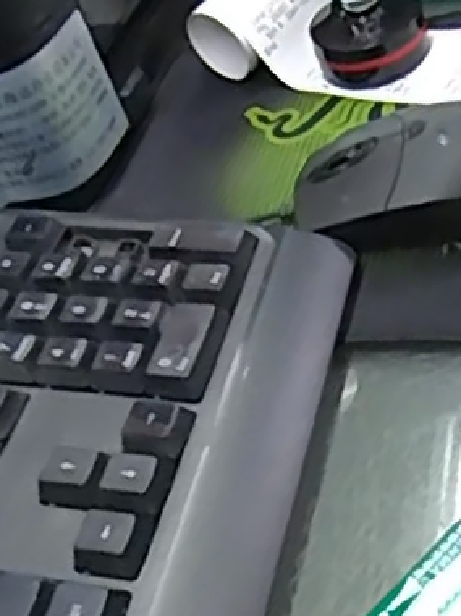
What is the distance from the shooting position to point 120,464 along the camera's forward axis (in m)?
0.290

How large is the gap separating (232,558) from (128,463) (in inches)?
1.64

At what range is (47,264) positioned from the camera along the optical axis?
1.170ft

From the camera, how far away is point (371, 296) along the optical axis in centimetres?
34.9

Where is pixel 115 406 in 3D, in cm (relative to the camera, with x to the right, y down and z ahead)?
(-3.6, 3.1, 31.0)

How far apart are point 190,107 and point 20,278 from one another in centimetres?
16.2

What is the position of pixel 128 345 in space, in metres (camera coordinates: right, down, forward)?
(-0.033, 0.012, 0.321)

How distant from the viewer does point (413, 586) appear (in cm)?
25.9

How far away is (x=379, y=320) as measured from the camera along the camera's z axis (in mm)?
341

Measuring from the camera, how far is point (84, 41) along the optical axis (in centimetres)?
41.9

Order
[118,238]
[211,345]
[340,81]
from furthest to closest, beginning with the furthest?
[340,81]
[118,238]
[211,345]

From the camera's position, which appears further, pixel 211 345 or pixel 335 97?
pixel 335 97

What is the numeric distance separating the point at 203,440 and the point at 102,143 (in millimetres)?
181

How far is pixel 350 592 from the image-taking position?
27.4 cm

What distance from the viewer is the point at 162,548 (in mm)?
277

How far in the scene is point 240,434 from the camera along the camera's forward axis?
303 millimetres

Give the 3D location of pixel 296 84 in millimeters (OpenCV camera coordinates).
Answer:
(33, -109, 467)

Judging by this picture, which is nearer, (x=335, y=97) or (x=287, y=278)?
(x=287, y=278)

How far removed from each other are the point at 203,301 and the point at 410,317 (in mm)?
74

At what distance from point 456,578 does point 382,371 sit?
0.303ft

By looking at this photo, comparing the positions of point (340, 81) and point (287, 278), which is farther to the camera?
point (340, 81)

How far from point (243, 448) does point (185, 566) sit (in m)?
0.042

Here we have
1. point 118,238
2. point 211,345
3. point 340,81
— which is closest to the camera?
point 211,345
